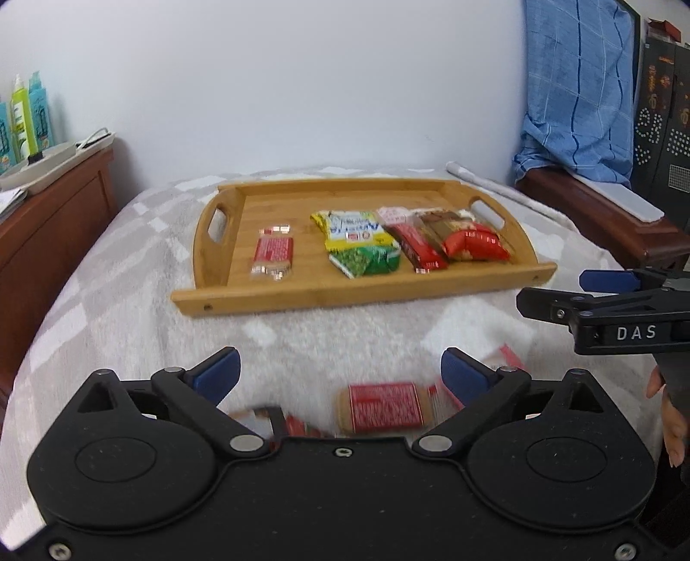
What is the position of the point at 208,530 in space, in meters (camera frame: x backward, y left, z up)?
(-0.036, 0.021, -0.041)

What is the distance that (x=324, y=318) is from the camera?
26.5 centimetres

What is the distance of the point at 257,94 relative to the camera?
0.558 meters

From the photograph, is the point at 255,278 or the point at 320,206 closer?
the point at 255,278

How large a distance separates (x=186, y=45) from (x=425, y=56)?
49.6 cm

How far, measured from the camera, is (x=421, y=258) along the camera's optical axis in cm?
30.0

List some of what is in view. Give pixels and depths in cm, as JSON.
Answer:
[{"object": "bamboo tray", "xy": [302, 294], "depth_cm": 25.7}, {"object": "loose red packet", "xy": [384, 408], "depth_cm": 19.9}, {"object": "blue cloth", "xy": [578, 86], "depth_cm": 54.2}, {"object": "small red packet", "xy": [273, 255], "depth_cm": 30.9}, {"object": "red bar", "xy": [417, 253], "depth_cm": 30.5}]

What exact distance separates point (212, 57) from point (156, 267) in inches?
17.91

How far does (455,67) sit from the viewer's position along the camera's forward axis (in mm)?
581

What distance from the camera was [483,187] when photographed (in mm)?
589

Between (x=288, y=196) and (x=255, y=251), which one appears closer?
(x=255, y=251)

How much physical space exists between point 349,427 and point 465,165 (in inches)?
28.39

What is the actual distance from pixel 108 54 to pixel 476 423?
79.0 centimetres

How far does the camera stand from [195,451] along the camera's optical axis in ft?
0.175

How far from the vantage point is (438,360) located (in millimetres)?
237

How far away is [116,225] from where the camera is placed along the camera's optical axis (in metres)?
0.438

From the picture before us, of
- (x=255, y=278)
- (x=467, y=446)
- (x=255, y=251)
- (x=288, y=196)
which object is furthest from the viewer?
(x=288, y=196)

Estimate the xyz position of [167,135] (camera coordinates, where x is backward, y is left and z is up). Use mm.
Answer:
(-560, 369, 286)
